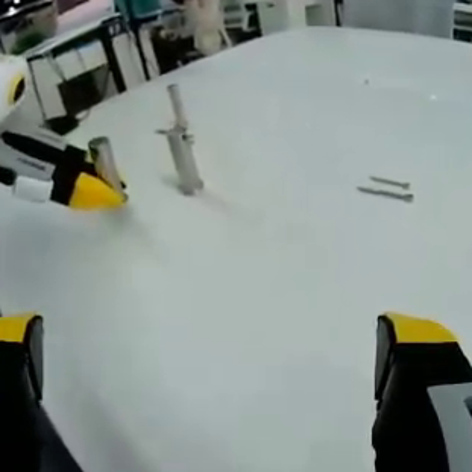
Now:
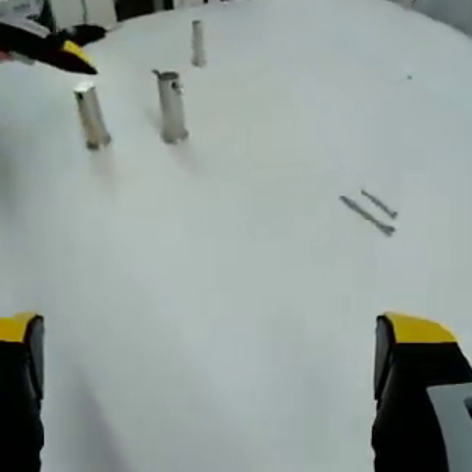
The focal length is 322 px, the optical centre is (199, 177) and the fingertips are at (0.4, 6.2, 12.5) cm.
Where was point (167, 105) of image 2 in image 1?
[180, 159]
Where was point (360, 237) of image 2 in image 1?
[387, 213]
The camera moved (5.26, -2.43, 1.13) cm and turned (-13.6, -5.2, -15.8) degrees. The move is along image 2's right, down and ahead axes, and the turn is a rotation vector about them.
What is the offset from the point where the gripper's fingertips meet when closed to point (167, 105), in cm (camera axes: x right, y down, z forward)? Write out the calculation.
Match in image 1: (180, 159)
Lens distortion: small
Without the rotation = (180, 159) rotated by (13.6, 5.2, 15.8) degrees = (226, 80)
Shift in x = 226 − 167 = 59 px
Pixels from centre = 226 − 199 = 27 px
Depth = (focal length × move right − pixels from centre × move ahead) / shift = (322 × 5.26 − 27 × 1.13) / 59 = (1693.72 − 30.51) / 59 = 1663.21 / 59 = 28.2 cm
Right of the camera ≈ -2.9 cm
Down from the camera ≈ -6.4 cm
Offset = (right, down, depth) − fingertips = (-2.9, -6.4, 28.2) − (0.4, 6.2, 12.5) = (-3.3, -12.6, 15.7) cm
Between the fingers? no
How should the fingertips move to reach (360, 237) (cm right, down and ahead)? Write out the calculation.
Match in image 1: (387, 213)
Lens distortion: too large to triangulate
Depth by eye ≈ 21.1 cm
Right of the camera ≈ 11.7 cm
Down from the camera ≈ 4.4 cm
Offset = (right, down, depth) − fingertips = (11.7, 4.4, 21.1) − (0.4, 6.2, 12.5) = (11.3, -1.8, 8.6) cm
Between the fingers? no
